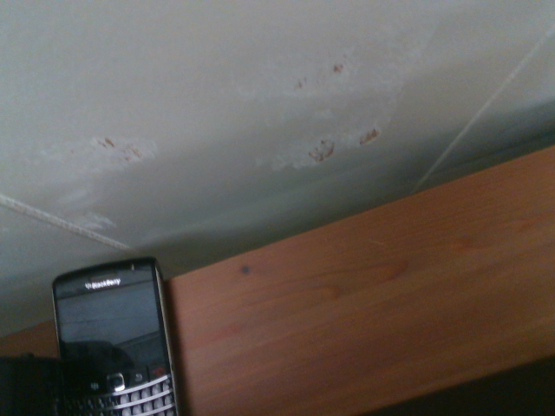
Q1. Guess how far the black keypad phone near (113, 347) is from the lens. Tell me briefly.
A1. The camera is 27.3 centimetres from the black keypad phone near (113, 347).

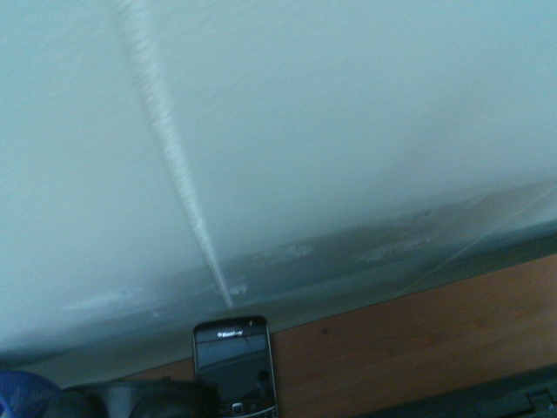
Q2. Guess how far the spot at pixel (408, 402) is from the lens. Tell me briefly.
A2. The camera is 39.4 centimetres from the spot at pixel (408, 402).

